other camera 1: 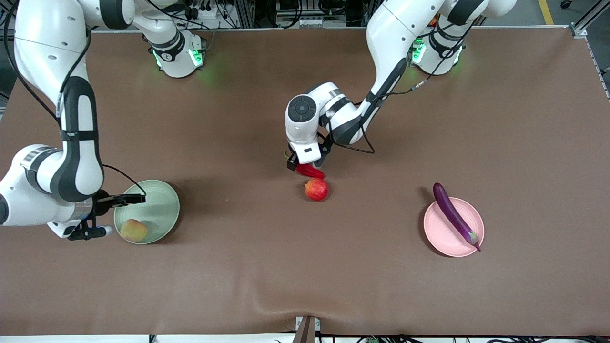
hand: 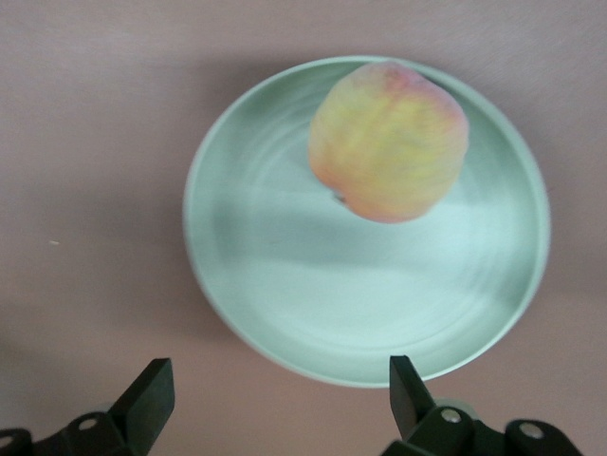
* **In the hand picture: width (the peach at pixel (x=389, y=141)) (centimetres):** 8.2
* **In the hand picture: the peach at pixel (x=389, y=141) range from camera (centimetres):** 17.7
